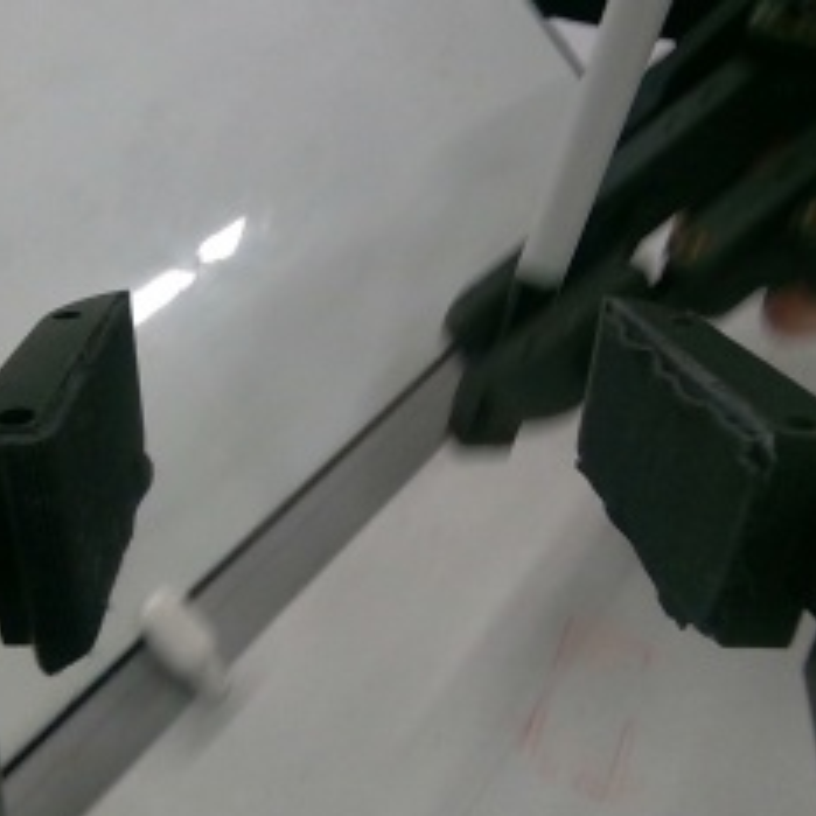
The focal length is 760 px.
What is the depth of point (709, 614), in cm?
8.6
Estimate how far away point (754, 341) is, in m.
0.298
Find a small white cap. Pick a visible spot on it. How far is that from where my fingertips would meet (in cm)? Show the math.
Where the fingertips would meet: at (352, 387), depth ≈ 10.8 cm
Small white cap: at (180, 635), depth ≈ 19.6 cm
Ahead = object depth - fingertip depth = 19.6 - 10.8 = 8.8 cm
Right of the fingertips ≈ -4.0 cm
Down from the fingertips ≈ 6.0 cm
Distance = √(ahead² + right² + down²) = √(8.8² + (-4.0)² + 6.0²) = 11.4 cm
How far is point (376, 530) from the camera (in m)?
0.252
